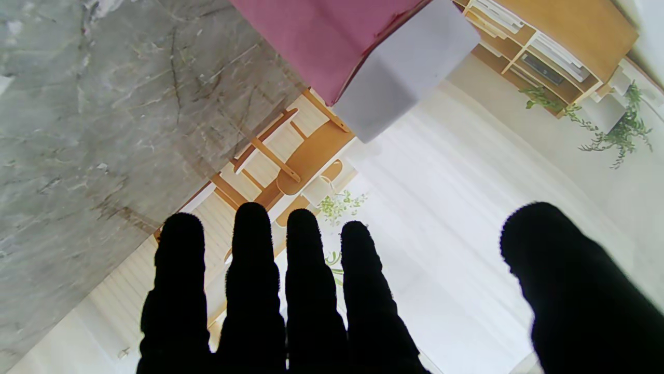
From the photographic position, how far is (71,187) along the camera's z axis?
0.713ft

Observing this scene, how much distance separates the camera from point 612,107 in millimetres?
465

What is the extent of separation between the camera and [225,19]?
203 mm

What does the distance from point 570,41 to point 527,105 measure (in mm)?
144

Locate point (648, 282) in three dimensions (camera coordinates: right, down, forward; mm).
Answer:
(487, 140, 415)

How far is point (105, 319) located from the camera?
458mm

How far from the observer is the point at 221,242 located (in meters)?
0.487

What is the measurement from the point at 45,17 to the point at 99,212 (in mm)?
218

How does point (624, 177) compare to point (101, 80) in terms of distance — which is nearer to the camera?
point (101, 80)

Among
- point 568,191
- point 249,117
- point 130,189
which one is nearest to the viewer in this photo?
point 130,189

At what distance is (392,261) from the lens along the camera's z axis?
0.435 m

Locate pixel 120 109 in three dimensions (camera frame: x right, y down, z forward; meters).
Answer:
(-0.141, -0.055, 0.194)

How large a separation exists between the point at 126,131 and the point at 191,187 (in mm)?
240

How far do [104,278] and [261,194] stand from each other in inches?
11.35

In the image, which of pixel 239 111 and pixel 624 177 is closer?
pixel 239 111

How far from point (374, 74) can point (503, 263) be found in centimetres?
42.0

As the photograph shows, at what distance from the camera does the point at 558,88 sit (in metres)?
0.463

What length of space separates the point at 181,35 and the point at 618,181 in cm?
62.8

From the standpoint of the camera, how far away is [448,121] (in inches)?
18.52

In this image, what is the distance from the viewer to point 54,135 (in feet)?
0.548

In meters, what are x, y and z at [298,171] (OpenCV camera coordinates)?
(-0.046, -0.029, 0.478)

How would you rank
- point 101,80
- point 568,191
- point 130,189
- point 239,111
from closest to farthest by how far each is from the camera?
1. point 101,80
2. point 130,189
3. point 239,111
4. point 568,191

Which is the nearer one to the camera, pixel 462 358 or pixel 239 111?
pixel 239 111
